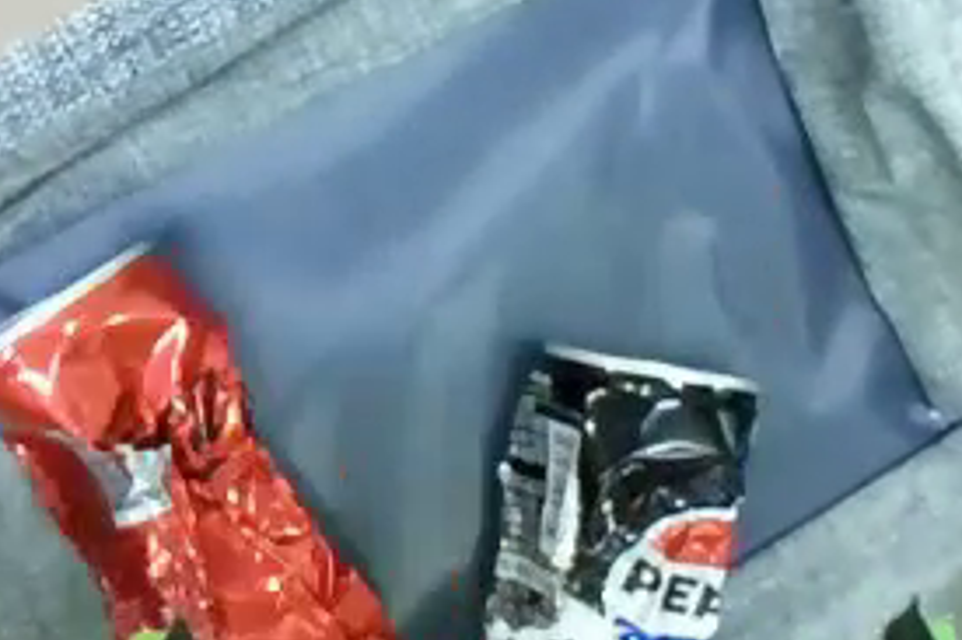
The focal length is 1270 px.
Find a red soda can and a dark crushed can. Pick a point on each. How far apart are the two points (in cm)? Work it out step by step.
Red soda can: at (190, 540), depth: about 25.3 cm
Dark crushed can: at (610, 589), depth: about 27.1 cm
Offset across the image: about 8.9 cm
Depth offset = 27.1 - 25.3 = 1.8 cm
Total distance = sqrt(offset across the image^2 + depth offset^2) = sqrt(8.9^2 + 1.8^2) = 9.1 cm
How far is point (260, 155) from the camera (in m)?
0.281
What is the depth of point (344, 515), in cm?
29.7
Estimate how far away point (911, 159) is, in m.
0.282
